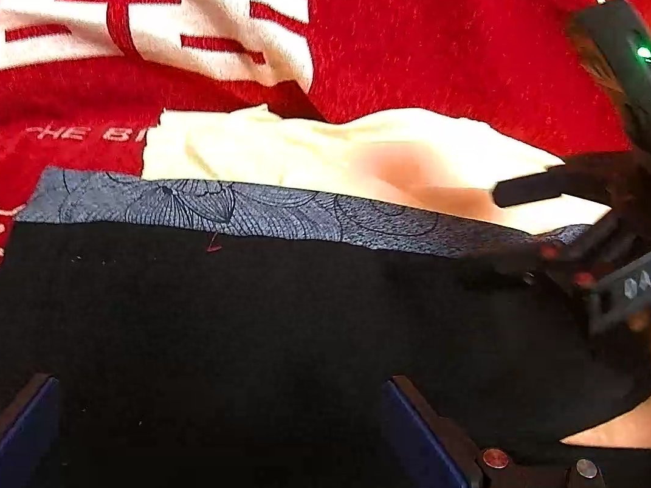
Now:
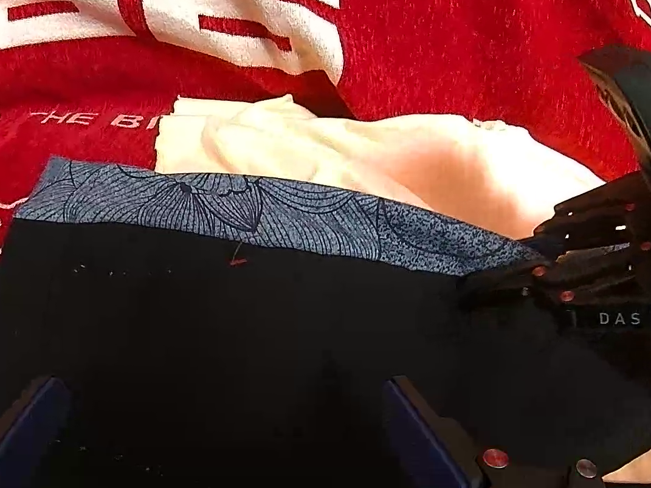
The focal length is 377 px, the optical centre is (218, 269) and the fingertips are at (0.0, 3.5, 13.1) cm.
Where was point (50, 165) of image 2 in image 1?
[45, 174]
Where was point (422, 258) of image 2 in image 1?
[381, 238]
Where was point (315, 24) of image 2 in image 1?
[285, 38]
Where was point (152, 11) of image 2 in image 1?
[139, 32]
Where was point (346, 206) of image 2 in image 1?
[309, 204]
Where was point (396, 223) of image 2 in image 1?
[354, 212]
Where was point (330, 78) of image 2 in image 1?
[302, 87]
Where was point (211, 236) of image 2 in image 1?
[190, 229]
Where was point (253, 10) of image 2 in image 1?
[229, 27]
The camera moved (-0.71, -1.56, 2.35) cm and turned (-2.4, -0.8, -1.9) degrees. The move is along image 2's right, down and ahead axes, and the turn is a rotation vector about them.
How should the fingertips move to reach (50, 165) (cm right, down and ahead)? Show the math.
Same point in image 1: (45, 174)
Lens distortion: significant, but it mostly cancels in the depth
With the camera's turn undone = (45, 174) rotated by (2.4, 0.8, 1.9) degrees = (53, 152)
Parallax in y = 152 − 165 = -13 px
Pixels from centre = 152 − 269 = -117 px
Depth = (focal length × move down − pixels from centre × move ahead) ÷ parallax = (377 × (-1.56) − (-117) × 2.35) ÷ (-13) = (-588.12 − (-274.95)) ÷ (-13) = -313.17 ÷ (-13) = 24.1 cm
Right of the camera ≈ -11.9 cm
Down from the camera ≈ -7.4 cm
From the fingertips = (right, down, depth) − fingertips = (-11.9, -7.4, 24.1) − (0.0, 3.5, 13.1) = (-11.9, -10.9, 11.0) cm
Between the fingers? no
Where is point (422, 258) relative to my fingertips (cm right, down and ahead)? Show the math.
Same point in image 1: (381, 238)
Lens distortion: too large to triangulate
Estimated depth ≈ 19.9 cm
Right of the camera ≈ 12.1 cm
Down from the camera ≈ -0.7 cm
From the fingertips = (right, down, depth) − fingertips = (12.1, -0.7, 19.9) − (0.0, 3.5, 13.1) = (12.1, -4.2, 6.8) cm
Between the fingers? no
